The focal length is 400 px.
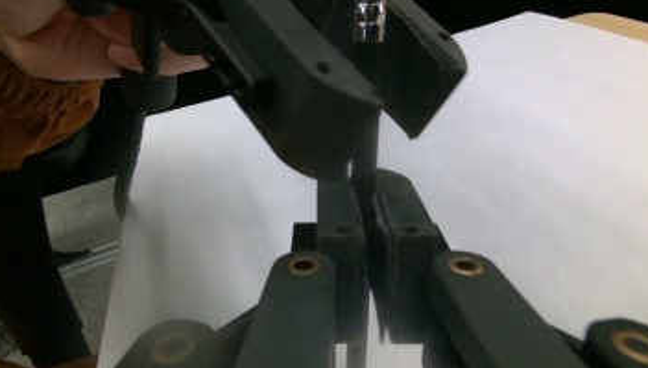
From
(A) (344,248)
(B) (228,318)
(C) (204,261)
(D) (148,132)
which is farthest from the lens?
(D) (148,132)

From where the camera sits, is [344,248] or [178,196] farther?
[178,196]

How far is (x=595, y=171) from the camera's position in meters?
0.259

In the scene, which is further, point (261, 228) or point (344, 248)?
point (261, 228)

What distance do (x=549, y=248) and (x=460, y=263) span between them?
0.179m

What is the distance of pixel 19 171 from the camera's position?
0.343 m

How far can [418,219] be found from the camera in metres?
0.081

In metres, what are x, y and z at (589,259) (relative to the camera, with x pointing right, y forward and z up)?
(0.139, 0.209, -0.040)

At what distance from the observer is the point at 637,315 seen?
182 millimetres

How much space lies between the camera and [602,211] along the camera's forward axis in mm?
232

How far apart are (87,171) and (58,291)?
122.2 centimetres

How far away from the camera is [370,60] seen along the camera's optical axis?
96 mm

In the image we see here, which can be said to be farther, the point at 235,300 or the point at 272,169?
the point at 272,169

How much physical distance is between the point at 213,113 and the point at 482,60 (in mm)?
292

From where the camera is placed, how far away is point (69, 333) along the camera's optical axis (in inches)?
17.76

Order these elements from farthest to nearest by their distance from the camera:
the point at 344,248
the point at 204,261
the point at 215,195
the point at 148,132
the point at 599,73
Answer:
the point at 148,132 → the point at 599,73 → the point at 215,195 → the point at 204,261 → the point at 344,248

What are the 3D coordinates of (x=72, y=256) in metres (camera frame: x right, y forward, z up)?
(-0.846, 1.347, -0.242)

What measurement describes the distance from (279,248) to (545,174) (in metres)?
0.182

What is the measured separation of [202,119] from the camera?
0.426 meters

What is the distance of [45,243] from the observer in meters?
0.401

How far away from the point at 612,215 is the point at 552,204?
0.030 meters

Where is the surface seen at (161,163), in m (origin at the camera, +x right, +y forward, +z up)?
(-0.149, 0.366, 0.019)

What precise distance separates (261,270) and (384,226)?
6.88 inches
